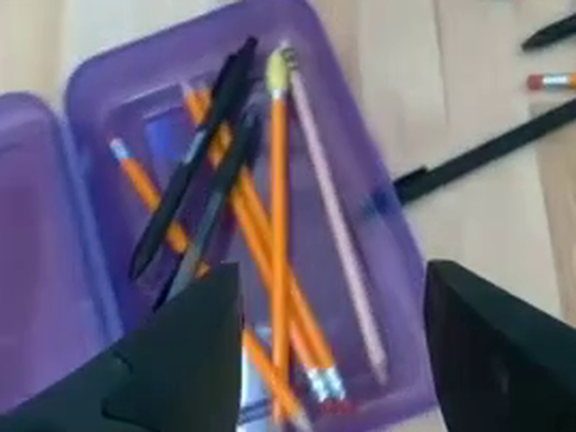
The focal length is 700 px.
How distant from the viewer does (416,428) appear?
0.328 meters

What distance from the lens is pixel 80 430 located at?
59mm

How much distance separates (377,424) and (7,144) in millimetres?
245

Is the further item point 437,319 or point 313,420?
point 313,420

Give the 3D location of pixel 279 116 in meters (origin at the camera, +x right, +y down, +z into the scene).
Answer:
(-0.005, -0.053, 0.363)

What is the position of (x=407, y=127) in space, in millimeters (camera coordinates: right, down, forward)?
(64, -48, 371)

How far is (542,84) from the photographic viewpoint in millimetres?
370

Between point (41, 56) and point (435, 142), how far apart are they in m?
0.232

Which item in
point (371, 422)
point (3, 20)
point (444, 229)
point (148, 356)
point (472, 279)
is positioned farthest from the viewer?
point (3, 20)

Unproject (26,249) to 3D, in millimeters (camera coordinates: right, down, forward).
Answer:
(-138, 17, 364)

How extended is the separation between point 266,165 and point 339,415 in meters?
0.130

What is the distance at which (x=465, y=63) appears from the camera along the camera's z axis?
0.380 metres

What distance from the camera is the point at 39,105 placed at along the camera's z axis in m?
0.375

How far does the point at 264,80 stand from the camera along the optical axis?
37.8cm

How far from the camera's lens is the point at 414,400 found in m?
0.331

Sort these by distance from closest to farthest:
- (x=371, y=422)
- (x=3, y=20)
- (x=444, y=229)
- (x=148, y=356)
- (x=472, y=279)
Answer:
(x=148, y=356) → (x=472, y=279) → (x=371, y=422) → (x=444, y=229) → (x=3, y=20)

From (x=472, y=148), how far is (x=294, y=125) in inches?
3.73

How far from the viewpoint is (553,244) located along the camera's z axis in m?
0.348

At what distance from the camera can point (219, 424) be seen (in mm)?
84

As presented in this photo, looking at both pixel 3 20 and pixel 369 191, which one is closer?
pixel 369 191

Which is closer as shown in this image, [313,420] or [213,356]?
[213,356]

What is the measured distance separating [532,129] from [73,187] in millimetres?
236

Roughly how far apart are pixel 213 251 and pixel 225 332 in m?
0.272
